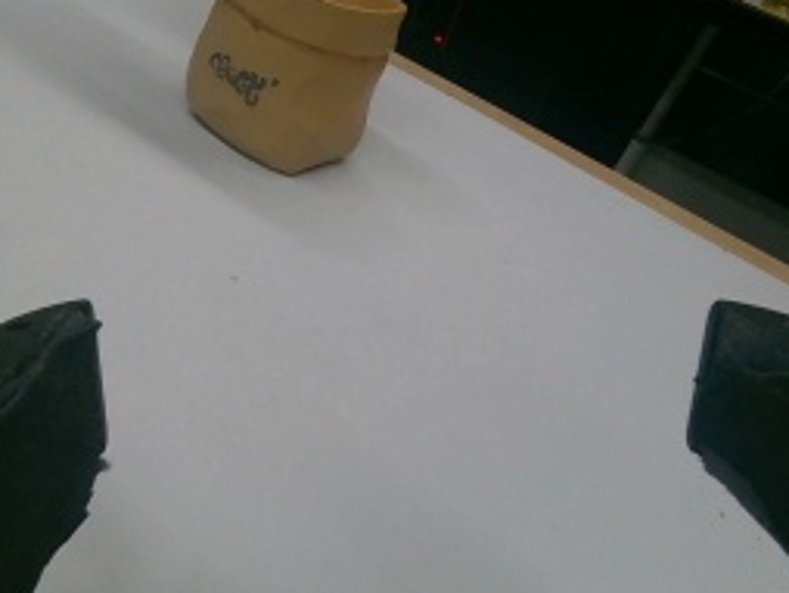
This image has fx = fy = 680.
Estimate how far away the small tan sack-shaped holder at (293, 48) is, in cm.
29.4
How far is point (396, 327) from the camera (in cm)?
23.8
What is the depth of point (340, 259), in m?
0.260
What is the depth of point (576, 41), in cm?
163.8
